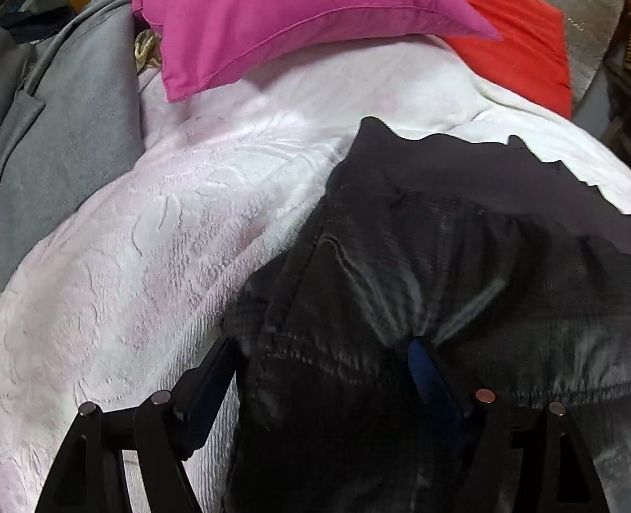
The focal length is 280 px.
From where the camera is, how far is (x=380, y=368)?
0.332 feet

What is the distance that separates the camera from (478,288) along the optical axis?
11.0 centimetres

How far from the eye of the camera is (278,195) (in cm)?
19.3

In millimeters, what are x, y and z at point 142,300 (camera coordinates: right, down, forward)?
(-107, 26, 146)

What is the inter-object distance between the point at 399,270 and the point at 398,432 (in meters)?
0.068

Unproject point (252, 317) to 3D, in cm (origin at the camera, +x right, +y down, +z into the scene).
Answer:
(-2.8, 2.7, 11.9)

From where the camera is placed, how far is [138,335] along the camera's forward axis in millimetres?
132

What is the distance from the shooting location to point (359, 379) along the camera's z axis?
0.324 feet

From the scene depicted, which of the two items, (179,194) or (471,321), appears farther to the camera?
(179,194)

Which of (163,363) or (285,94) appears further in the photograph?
(285,94)

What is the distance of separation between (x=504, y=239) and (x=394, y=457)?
11.9cm

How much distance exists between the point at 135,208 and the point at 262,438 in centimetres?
20.1

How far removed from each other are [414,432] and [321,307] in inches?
2.54

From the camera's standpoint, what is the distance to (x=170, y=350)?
0.122 metres

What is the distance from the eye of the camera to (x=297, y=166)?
0.212m

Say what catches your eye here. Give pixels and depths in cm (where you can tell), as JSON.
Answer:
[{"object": "grey garment", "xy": [58, 131]}, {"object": "magenta pillow", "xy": [297, 18]}, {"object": "black jacket", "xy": [454, 252], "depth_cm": 12.1}, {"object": "red pillow", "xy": [513, 36]}, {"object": "white embossed bedspread", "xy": [139, 252], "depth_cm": 16.8}]

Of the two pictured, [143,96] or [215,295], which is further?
[143,96]

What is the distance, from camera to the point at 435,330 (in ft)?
0.348
